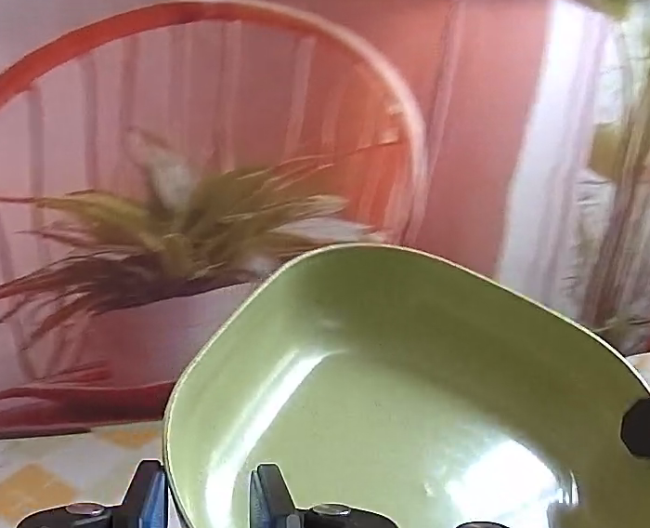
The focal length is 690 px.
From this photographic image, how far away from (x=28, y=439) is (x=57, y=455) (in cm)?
4.5

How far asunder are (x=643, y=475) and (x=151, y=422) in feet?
1.59

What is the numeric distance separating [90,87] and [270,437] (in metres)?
0.30

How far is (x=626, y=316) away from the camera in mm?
823

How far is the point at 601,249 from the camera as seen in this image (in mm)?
751

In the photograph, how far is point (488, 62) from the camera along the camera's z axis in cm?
56.2

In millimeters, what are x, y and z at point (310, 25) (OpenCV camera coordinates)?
(-6, -168, 471)

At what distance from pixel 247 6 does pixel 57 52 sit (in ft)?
0.42

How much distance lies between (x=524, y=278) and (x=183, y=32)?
0.46m

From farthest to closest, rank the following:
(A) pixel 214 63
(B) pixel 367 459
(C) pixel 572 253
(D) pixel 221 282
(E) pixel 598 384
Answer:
(C) pixel 572 253, (D) pixel 221 282, (A) pixel 214 63, (E) pixel 598 384, (B) pixel 367 459

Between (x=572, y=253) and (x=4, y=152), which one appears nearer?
(x=4, y=152)

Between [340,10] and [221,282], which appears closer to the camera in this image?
[340,10]

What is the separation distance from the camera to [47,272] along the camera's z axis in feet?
1.61

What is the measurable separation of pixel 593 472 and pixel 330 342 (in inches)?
4.20

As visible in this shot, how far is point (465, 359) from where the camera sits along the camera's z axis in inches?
9.58

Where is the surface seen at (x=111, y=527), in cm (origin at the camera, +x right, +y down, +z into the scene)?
(-3.3, 4.2, 10.1)

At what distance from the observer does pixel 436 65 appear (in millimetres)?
541

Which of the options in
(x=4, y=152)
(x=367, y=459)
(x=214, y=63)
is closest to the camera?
(x=367, y=459)

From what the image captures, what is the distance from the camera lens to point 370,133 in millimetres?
552

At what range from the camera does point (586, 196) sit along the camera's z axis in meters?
0.71

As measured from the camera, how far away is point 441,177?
611 millimetres

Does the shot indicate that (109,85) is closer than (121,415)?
Yes

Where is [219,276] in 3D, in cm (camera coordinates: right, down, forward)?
(-8.7, 1.0, 57.4)
